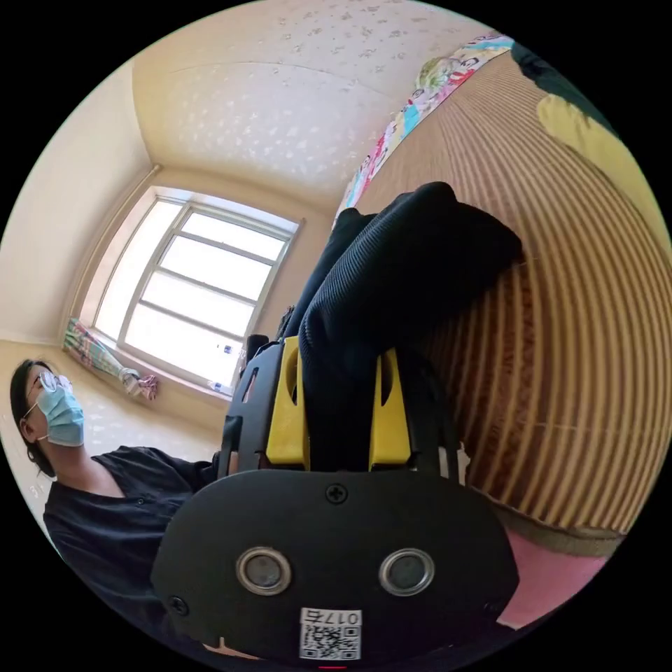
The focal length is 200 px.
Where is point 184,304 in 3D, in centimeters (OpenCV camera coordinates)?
(-181.7, -47.7, 190.2)

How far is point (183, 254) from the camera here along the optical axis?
1902mm

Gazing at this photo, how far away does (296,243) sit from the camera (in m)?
2.137

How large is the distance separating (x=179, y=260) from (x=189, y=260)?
0.484 ft

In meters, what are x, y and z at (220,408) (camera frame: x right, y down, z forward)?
(-1.250, 0.687, 1.824)

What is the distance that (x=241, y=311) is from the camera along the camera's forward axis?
211.4 cm

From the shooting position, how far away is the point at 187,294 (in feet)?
6.286

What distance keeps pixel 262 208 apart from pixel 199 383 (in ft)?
7.194

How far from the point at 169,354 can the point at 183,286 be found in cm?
83.0

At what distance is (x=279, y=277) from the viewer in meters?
2.087

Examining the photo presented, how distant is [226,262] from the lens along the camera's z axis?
6.834 ft

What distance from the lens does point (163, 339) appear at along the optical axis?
1.779 metres

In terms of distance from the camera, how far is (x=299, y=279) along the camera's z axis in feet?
7.038

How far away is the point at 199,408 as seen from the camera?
1.744 meters

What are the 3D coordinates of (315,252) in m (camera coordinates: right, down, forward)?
(-0.255, -1.096, 2.192)
